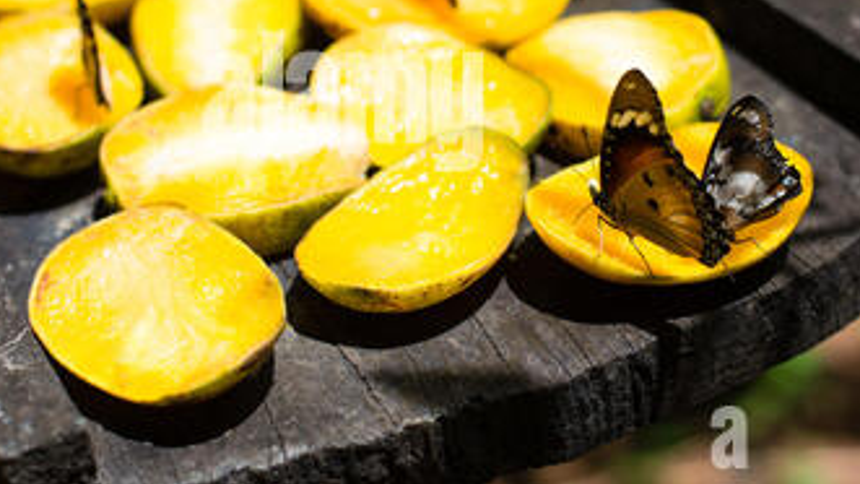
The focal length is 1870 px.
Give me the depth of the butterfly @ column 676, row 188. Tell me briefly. Looking through the camera, the butterfly @ column 676, row 188 is about 61.0 centimeters away.
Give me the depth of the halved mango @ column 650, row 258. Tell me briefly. Looking through the camera, the halved mango @ column 650, row 258 is about 62.0 centimeters away.
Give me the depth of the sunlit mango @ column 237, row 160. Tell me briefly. Looking through the camera, the sunlit mango @ column 237, row 160 is about 67.0 centimeters away.
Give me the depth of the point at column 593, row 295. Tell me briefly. Looking through the camera, the point at column 593, row 295 is about 63.9 centimeters away.
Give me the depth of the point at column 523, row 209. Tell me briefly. Looking through the camera, the point at column 523, row 209 is about 66.1 centimeters away.
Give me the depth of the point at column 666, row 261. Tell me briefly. Looking through the camera, the point at column 666, row 261 is about 61.9 centimeters away.
